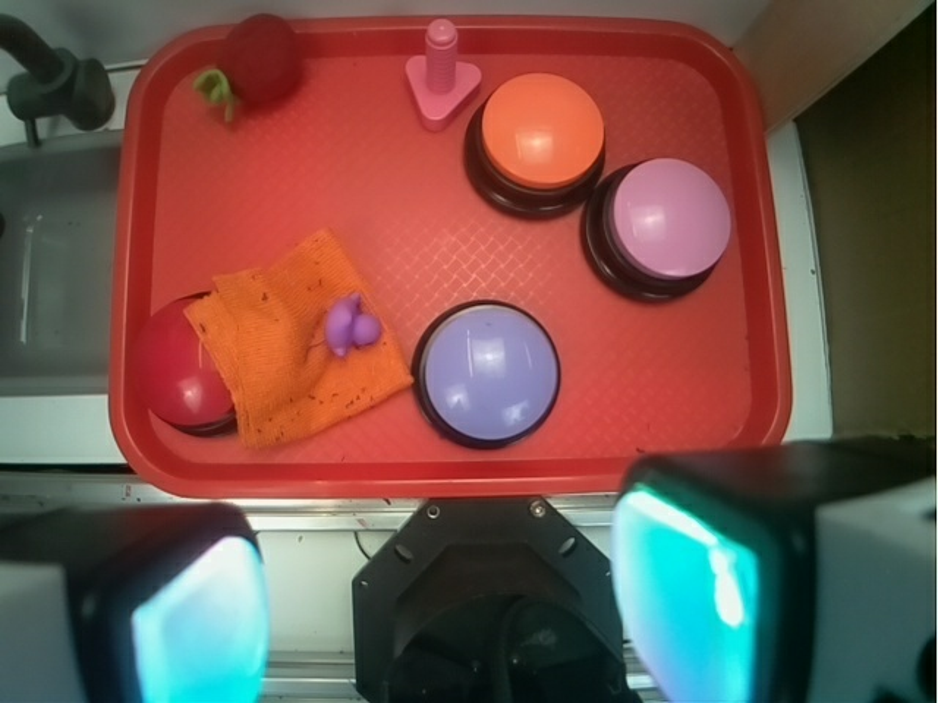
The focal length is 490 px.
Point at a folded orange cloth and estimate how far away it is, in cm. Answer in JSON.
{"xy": [292, 343], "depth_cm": 24.7}
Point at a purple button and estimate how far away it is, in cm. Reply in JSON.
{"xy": [487, 371], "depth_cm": 25.5}
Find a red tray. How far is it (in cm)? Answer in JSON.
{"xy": [441, 192], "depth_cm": 29.8}
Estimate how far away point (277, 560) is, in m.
0.279
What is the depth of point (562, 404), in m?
0.289
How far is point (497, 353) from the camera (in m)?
0.256
